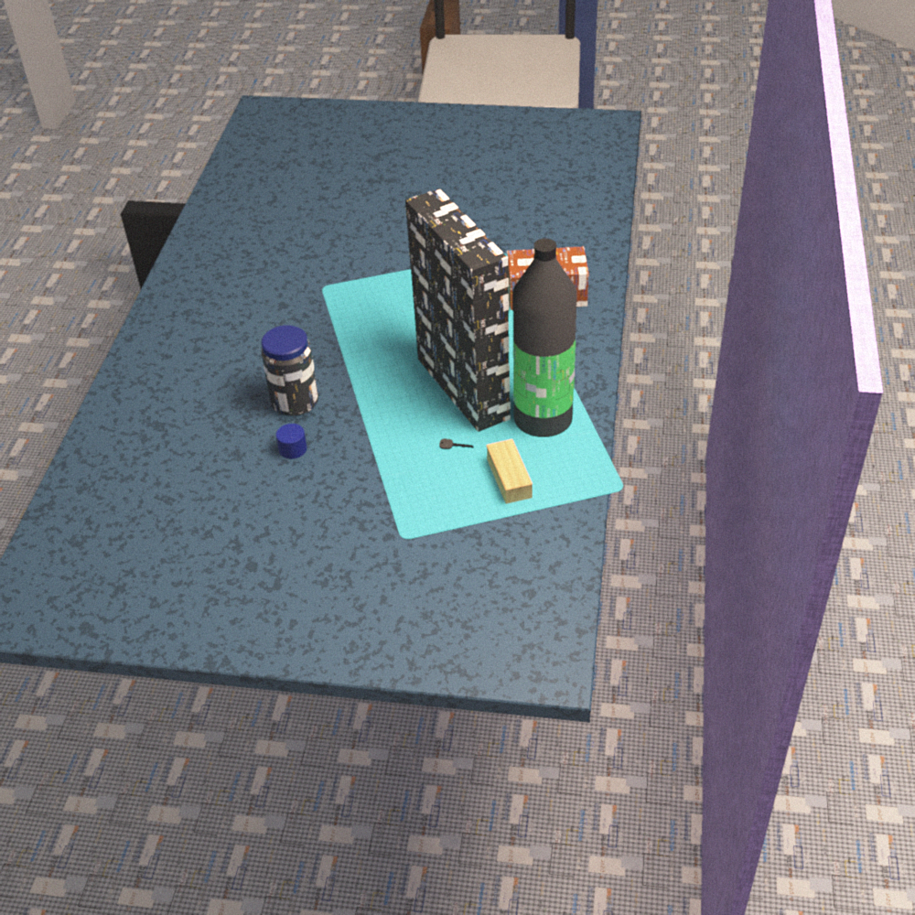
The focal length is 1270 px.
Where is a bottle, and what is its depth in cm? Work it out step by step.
Position in the image: (543, 345)
Opposite edges: (513, 337), (575, 337)
Apparent size = 575 - 513 = 62 px
Actual size ≈ 8.4 cm
Depth = focal length × actual size / apparent size = 1270 × 8.4 / 62 = 172.1 cm
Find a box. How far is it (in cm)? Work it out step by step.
Position in the image: (460, 307)
Opposite edges: (454, 204), (472, 424)
Apparent size = √((472 - 454)² + (424 - 204)²) = 221 px
Actual size ≈ 32.4 cm
Depth = focal length × actual size / apparent size = 1270 × 32.4 / 221 = 186.2 cm
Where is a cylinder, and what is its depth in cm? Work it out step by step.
Position in the image: (291, 441)
Opposite edges: (288, 423), (294, 458)
Apparent size = √((294 - 288)² + (458 - 423)²) = 36 px
Actual size ≈ 5.1 cm
Depth = focal length × actual size / apparent size = 1270 × 5.1 / 36 = 179.9 cm
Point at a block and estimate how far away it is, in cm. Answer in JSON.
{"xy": [509, 471], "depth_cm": 177.3}
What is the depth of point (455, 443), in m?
1.858
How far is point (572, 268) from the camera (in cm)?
204.0
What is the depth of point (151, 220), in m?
3.326
